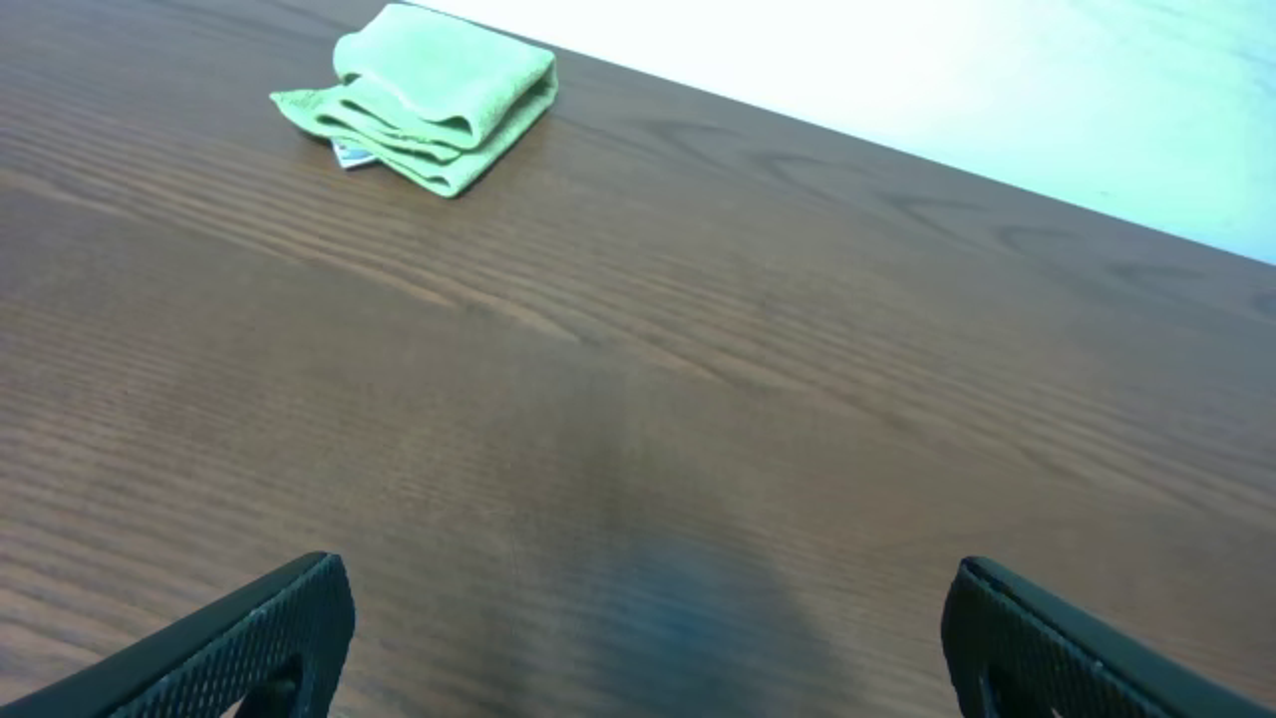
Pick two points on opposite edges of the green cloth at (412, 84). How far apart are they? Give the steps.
True size ≈ 12.5 cm
Endpoints: (335, 48), (521, 135)
Apparent size = √((521 - 335)² + (135 - 48)²) = 205 px
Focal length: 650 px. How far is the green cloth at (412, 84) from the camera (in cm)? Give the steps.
Distance = focal length × true size / apparent size = 650 × 12.5 / 205 = 39.6 cm
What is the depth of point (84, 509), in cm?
21.1
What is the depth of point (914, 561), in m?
0.276
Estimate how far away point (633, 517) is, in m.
0.258
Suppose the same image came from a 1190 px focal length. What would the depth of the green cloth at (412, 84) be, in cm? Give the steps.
Distance = focal length × true size / apparent size = 1190 × 12.5 / 205 = 72.6 cm
